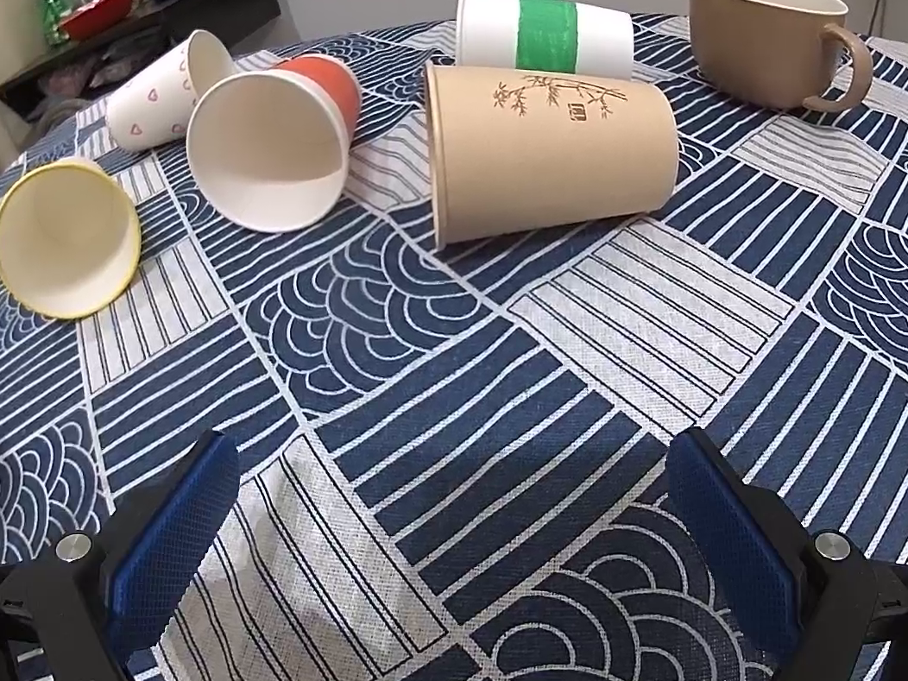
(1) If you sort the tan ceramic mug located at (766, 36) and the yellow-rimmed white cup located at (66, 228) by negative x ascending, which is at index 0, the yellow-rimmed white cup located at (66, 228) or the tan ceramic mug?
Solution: the tan ceramic mug
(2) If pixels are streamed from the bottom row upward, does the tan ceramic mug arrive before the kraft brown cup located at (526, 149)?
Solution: no
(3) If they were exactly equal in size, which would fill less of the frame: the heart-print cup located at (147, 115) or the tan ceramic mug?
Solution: the heart-print cup
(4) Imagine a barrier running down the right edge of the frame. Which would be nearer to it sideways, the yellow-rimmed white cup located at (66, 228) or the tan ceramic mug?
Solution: the tan ceramic mug
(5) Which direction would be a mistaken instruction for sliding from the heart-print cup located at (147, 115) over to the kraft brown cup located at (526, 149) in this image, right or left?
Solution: left
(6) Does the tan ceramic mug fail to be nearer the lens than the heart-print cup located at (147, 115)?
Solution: no
